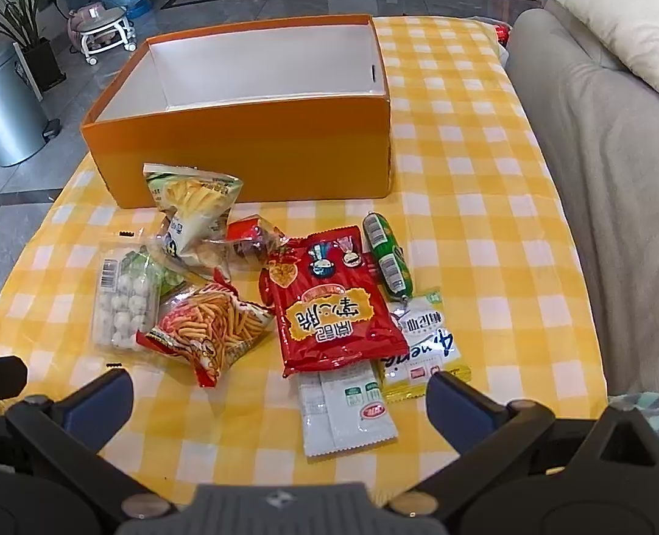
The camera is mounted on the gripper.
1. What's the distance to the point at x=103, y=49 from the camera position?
67.1 inches or so.
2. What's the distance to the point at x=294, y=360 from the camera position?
12.2 inches or so.
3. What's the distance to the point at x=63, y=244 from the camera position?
16.9 inches or so.
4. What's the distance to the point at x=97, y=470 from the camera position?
2.4 inches or so.
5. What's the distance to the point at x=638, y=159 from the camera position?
20.5 inches or so.
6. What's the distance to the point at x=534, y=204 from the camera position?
16.9 inches or so.
